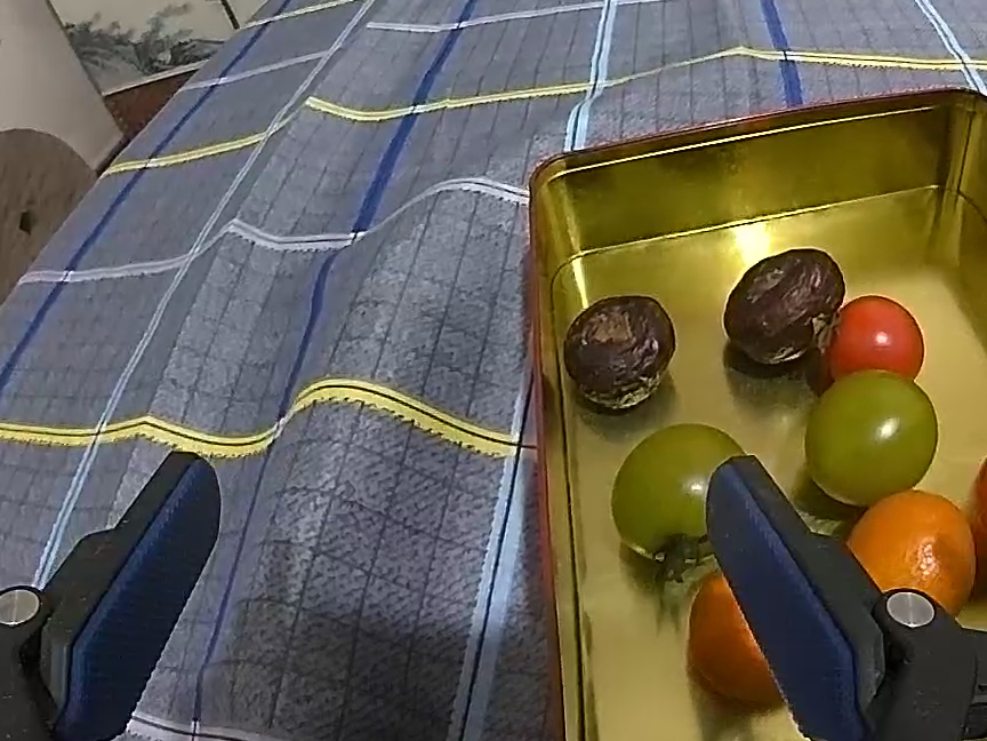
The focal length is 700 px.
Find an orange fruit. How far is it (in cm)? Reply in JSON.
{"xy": [911, 540], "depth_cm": 12.6}
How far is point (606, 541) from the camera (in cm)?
18.2
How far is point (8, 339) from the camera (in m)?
0.34
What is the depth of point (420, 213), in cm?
27.9
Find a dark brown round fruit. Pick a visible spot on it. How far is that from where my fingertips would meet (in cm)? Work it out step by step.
Where the fingertips would meet: pixel (457, 451), depth ≈ 13.1 cm
Dark brown round fruit: pixel (618, 349), depth ≈ 20.3 cm
Forward = object depth - fingertip depth = 20.3 - 13.1 = 7.2 cm
Right of the fingertips ≈ 4.7 cm
Down from the fingertips ≈ -1.1 cm
Straight-line distance = √(forward² + right² + down²) = √(7.2² + 4.7² + (-1.1)²) = 8.7 cm
